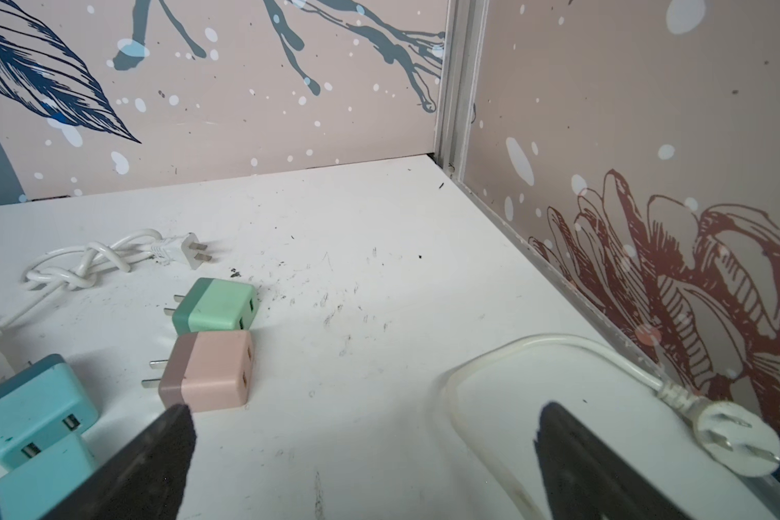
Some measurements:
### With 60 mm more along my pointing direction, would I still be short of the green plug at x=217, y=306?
yes

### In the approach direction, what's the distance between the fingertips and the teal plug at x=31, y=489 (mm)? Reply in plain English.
Measured along the approach axis, the fingertips are short of the teal plug at x=31, y=489 by 30 mm.

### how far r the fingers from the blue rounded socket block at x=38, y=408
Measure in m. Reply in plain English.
The blue rounded socket block at x=38, y=408 sits 0.205 m from the gripper's fingertips.

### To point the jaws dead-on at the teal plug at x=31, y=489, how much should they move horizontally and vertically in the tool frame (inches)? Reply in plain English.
The alignment correction needed for the teal plug at x=31, y=489 in gripper coordinates is 6.0 in left and 3.4 in down.

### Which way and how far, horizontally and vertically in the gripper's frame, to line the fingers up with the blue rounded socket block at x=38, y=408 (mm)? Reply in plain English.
Aligning the claw with the blue rounded socket block at x=38, y=408 in the gripper frame takes 176 mm left and 83 mm down.

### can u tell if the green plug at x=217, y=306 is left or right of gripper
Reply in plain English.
Relative to my fingers, the green plug at x=217, y=306 is on my left.

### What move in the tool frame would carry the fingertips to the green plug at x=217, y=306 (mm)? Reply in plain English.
The fingertips will meet the green plug at x=217, y=306 after a gripper-frame move of 103 mm left, 76 mm down and 136 mm forward.

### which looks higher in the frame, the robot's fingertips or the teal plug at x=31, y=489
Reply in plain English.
In the frame, the robot's fingertips appear higher than the teal plug at x=31, y=489.

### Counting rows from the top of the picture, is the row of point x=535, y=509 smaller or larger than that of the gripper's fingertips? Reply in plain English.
The row number is larger for point x=535, y=509.

